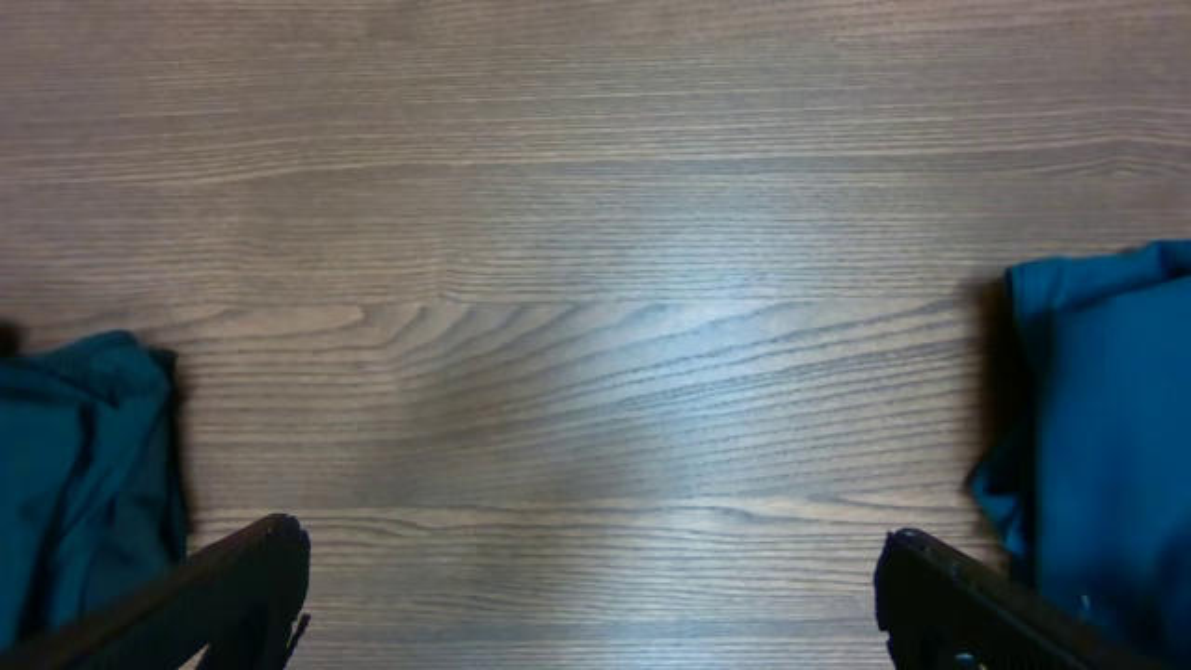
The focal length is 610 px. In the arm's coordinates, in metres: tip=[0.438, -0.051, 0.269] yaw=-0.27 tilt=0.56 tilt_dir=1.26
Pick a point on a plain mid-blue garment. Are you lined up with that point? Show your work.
Plain mid-blue garment: pixel (1082, 482)
Going straight down, the gripper lands at: (582, 437)
Gap right in the image ~ 0.273 m
Gap up in the image ~ -0.019 m
Image right, in the arm's axes = (cos(yaw), sin(yaw)) = (cos(-0.27), sin(-0.27)) = (0.964, -0.267)
Image up, in the arm's axes = (-sin(yaw), cos(yaw)) = (0.267, 0.964)
Move = gap right * image right + gap up * image up = 0.273 * (0.964, -0.267) + (-0.019) * (0.267, 0.964) = (0.258, -0.091) m
Target = tip + move = (0.438, -0.051) + (0.258, -0.091) = (0.696, -0.142) m
Length of the move = sqrt(0.258**2 + (-0.091)**2) = 0.274 m
Lined up (within 0.02 m)? 0.274 >= 0.02, so no
